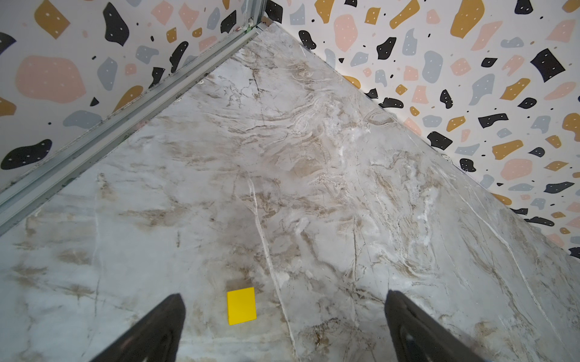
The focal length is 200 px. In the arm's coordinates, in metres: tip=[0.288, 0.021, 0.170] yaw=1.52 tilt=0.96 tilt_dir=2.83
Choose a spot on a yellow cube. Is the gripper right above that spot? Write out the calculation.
Yellow cube: at (240, 298)
Going straight down, the gripper lands at: (236, 301)
Offset right in the picture: about 0.005 m
Offset up in the picture: about 0.002 m
Picture right, in the arm's axes = (cos(yaw), sin(yaw)) = (cos(1.52), sin(1.52)) = (0.051, 0.999)
Picture up, in the arm's axes = (-sin(yaw), cos(yaw)) = (-0.999, 0.051)
Move = offset right * picture right + offset up * picture up = 0.005 * (0.051, 0.999) + 0.002 * (-0.999, 0.051) = (-0.002, 0.005) m
Goal = tip + move = (0.288, 0.021) + (-0.002, 0.005) = (0.286, 0.026) m
Distance to move = sqrt((-0.002)^2 + 0.005^2) = 0.005 m
Lined up (within 0.02 m)? 0.005 < 0.02, so yes
